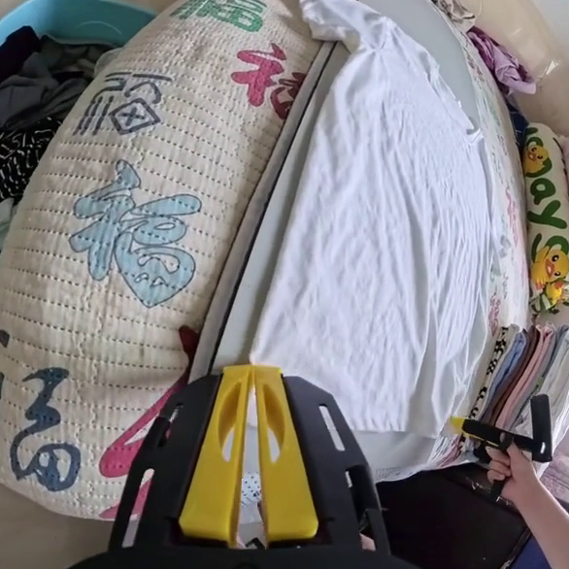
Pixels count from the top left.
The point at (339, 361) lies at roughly 23.0 centimeters from the camera.
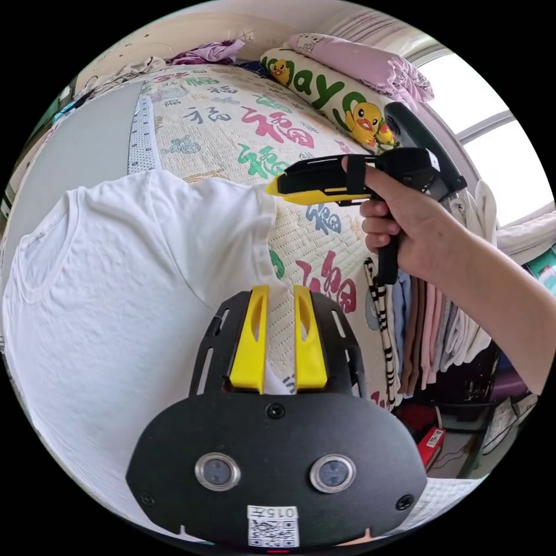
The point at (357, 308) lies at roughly 26.1 centimeters from the camera.
